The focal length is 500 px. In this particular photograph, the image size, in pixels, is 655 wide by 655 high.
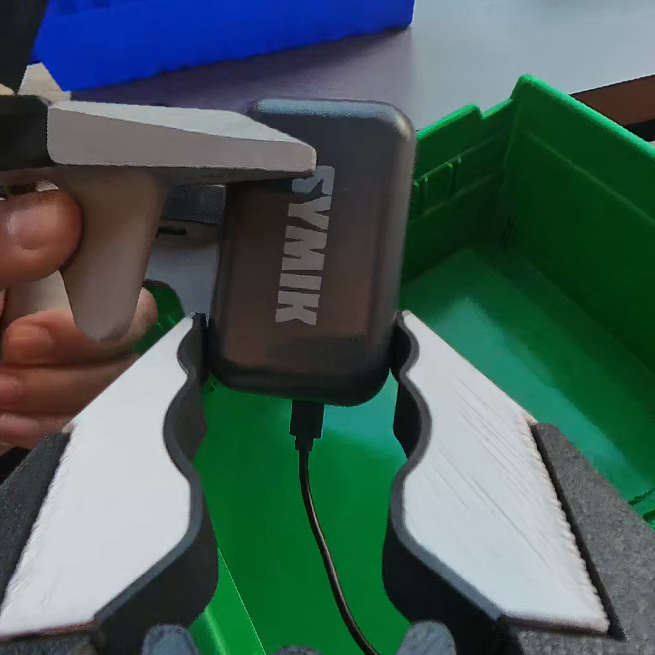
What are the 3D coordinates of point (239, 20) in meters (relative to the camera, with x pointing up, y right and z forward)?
(0.208, -0.062, 0.359)

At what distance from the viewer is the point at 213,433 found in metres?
0.30

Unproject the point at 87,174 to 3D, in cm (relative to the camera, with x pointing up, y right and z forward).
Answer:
(3.7, -6.0, 12.4)

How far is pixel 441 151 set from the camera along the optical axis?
0.29m

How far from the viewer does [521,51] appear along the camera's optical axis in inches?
13.73

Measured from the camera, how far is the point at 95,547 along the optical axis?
0.07 meters

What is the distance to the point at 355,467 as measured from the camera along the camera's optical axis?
0.28 metres

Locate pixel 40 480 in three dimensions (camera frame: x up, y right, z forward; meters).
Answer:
(-0.025, -0.047, 0.077)

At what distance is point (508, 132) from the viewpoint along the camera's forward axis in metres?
0.30

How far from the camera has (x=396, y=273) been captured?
126 millimetres

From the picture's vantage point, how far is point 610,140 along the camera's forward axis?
25.9 centimetres

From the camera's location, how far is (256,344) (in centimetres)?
12.1
